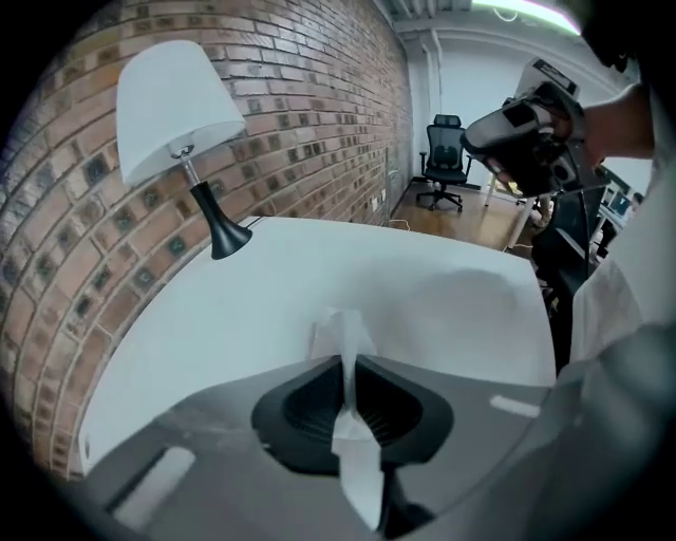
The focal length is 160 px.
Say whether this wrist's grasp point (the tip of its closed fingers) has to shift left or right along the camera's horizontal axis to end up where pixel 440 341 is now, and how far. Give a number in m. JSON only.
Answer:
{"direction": "right", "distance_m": 0.073}

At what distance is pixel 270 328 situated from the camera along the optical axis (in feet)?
0.48

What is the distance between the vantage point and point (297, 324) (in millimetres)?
146

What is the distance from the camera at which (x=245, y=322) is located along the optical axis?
0.16 metres

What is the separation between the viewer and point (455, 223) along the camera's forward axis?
1523 mm

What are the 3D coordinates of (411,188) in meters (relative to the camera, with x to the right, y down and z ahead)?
(1.116, -1.405, 2.299)

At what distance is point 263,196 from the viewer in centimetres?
42.1

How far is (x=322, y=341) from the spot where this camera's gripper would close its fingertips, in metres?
0.04

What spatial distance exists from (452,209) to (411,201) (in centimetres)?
55.6

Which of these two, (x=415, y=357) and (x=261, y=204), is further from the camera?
(x=261, y=204)

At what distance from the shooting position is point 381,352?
12.2cm

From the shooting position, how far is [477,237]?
133.2 cm

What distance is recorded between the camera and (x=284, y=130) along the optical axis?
0.39 m

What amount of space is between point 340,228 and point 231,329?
8.25 inches

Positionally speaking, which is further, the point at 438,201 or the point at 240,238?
the point at 438,201

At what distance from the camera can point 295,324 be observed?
0.481 feet

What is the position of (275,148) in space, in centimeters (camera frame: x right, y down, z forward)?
(-20.8, -39.0, 39.5)

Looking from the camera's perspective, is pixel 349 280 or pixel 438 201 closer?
pixel 349 280

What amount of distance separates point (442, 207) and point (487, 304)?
7.250ft

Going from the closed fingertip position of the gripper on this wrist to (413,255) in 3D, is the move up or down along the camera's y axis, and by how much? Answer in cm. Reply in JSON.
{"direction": "up", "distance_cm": 7.8}

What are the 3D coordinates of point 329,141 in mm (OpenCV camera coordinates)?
(-60, -583, 574)

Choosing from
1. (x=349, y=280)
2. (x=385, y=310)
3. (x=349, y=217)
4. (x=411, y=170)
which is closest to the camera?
(x=385, y=310)

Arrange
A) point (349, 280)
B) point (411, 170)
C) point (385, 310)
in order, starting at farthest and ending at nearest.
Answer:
point (411, 170) > point (349, 280) > point (385, 310)

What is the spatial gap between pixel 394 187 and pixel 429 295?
179.8cm

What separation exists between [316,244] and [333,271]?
0.07m

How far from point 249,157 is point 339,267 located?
427 mm

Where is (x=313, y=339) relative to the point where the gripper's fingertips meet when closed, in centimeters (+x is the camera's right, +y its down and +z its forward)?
(-3.5, 0.5, 2.7)
